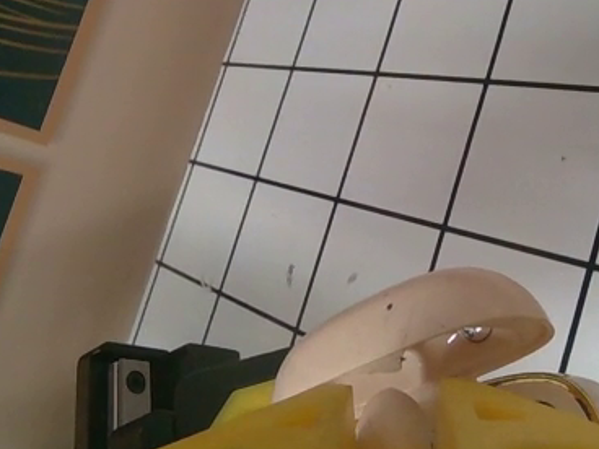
Input: Point (409, 334) is it farther from camera than point (443, 431)? (yes/no)
Output: yes
Input: Work out how far point (344, 85) is from point (157, 309).
Output: Taking depth into account, point (344, 85) and point (157, 309) are 10.7 inches apart.
Input: Of point (104, 402) and point (230, 259), which lies nearer to the camera?
Output: Of point (104, 402) and point (230, 259), the shallower in depth is point (104, 402).
Input: distance from camera to point (344, 85)?
Output: Relative to the camera, point (344, 85) sits at a depth of 19.8 inches.
